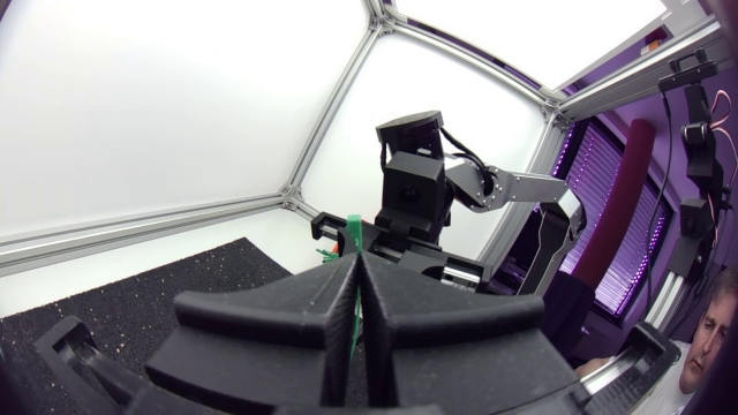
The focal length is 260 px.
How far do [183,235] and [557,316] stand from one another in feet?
4.557

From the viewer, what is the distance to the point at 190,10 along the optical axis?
27.9 centimetres

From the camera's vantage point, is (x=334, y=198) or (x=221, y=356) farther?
(x=334, y=198)

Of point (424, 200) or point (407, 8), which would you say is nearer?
point (424, 200)

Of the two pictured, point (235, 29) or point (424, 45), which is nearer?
point (235, 29)

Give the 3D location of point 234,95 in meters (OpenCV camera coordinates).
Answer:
(-0.266, -0.200, 0.494)

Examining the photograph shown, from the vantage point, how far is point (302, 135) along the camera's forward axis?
0.861 meters

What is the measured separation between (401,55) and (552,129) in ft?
1.933

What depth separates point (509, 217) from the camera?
753 millimetres

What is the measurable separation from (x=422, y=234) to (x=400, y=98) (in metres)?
0.732

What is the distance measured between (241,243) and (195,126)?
0.906 ft

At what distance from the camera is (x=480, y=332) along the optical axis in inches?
1.45

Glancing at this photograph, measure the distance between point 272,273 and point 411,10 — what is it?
849 mm

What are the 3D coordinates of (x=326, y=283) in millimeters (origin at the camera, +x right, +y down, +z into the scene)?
(-8, 25, 66)

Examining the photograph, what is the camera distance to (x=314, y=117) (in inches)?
34.08

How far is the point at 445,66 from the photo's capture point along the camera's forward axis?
0.796 meters

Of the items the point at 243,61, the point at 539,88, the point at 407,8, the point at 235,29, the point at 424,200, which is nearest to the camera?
the point at 424,200

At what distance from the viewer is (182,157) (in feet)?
1.454

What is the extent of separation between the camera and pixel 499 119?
0.767 m

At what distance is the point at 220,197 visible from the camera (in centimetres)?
62.2

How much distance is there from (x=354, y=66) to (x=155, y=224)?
2.543 ft

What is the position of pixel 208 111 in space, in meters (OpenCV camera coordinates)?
(-0.302, -0.154, 0.449)

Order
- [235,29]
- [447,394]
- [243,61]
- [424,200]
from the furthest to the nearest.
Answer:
[243,61] → [235,29] → [424,200] → [447,394]
